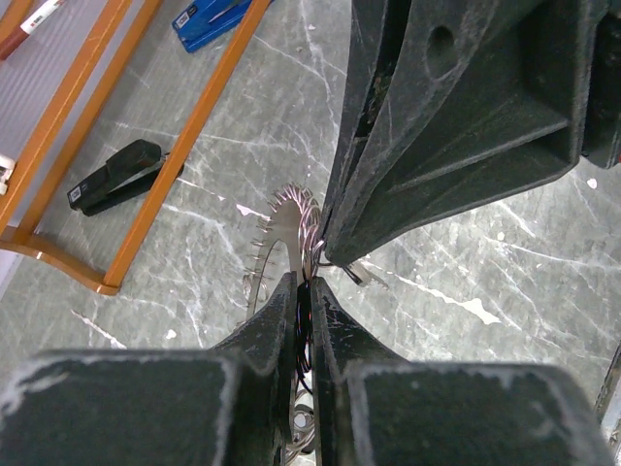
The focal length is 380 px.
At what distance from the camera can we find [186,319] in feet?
1.534

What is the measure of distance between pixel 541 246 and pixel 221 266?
1.182 ft

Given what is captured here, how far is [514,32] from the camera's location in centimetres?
8.6

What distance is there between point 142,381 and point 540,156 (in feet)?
0.396

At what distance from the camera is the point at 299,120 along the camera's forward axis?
0.485m

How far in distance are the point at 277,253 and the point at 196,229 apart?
301 millimetres

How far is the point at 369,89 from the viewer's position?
0.318 feet

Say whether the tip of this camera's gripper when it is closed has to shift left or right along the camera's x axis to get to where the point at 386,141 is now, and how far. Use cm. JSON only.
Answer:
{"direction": "right", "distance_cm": 1.8}

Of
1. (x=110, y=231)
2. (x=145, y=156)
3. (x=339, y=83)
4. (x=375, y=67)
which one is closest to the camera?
(x=375, y=67)

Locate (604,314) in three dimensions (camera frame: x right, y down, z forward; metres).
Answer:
(0.289, 0.077, 0.368)

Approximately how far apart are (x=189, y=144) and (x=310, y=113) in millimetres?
165

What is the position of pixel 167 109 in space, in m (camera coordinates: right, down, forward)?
(-0.202, -0.179, 0.536)

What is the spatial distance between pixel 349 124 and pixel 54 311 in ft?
1.838

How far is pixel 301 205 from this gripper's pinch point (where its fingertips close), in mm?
43

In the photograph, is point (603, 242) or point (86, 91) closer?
point (603, 242)

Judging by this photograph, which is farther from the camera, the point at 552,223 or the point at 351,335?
the point at 552,223

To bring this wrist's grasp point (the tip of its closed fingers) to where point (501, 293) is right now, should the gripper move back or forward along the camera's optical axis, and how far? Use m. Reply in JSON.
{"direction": "forward", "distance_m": 0.243}

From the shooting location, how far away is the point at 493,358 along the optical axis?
0.383 meters

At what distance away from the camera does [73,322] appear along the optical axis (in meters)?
0.505

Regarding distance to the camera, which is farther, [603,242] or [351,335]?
[603,242]

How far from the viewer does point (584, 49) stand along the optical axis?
76 mm

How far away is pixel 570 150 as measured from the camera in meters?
0.104

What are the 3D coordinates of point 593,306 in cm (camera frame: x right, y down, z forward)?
(28.1, 7.0, 37.2)

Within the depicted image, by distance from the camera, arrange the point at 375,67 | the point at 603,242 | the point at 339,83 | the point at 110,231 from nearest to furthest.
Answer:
the point at 375,67 → the point at 603,242 → the point at 339,83 → the point at 110,231

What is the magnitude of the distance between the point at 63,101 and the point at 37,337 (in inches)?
13.10

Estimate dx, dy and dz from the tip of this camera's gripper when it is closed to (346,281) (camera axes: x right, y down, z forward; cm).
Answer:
(4.1, 3.3, 28.2)

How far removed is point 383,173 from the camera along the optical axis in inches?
3.99
